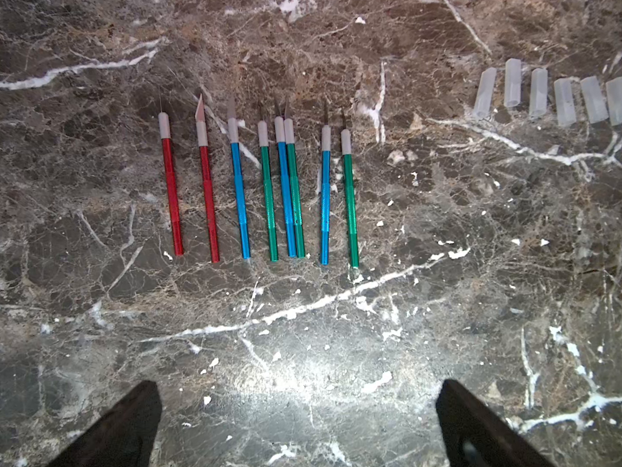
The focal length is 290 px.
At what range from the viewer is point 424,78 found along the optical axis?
279mm

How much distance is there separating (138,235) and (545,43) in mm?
419

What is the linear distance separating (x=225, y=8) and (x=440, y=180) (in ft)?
0.801

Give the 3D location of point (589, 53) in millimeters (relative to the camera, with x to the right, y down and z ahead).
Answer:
(273, -166, 300)

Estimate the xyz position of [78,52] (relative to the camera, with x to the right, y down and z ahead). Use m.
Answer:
(-0.201, -0.146, 0.241)

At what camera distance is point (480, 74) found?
0.939ft

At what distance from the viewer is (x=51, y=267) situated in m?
0.237

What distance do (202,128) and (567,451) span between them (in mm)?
440

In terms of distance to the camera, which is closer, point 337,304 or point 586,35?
point 337,304

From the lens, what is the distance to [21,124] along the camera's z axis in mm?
235

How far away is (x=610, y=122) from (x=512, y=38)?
125 mm

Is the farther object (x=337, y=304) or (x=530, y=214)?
(x=530, y=214)

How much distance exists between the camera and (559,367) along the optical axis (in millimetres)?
293

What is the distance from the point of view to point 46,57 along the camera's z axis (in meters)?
0.237

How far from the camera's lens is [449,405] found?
92mm

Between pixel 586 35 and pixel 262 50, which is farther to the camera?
pixel 586 35

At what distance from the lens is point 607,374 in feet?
0.980

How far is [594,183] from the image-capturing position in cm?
29.9

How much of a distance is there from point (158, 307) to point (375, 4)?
32.4cm

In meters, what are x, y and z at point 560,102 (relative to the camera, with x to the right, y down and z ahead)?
(0.237, -0.116, 0.290)

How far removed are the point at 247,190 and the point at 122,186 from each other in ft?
0.351
